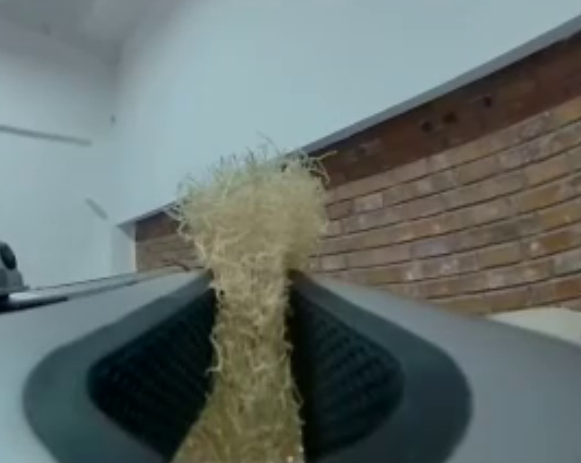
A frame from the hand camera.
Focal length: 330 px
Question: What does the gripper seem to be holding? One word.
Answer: Fibres

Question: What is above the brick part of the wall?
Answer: A plain pale wall section is above the bricks.

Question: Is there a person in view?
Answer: No, nobody is visible.

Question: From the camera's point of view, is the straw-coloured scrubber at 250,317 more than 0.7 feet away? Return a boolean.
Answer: false

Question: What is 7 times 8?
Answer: Seven times eight is 56.

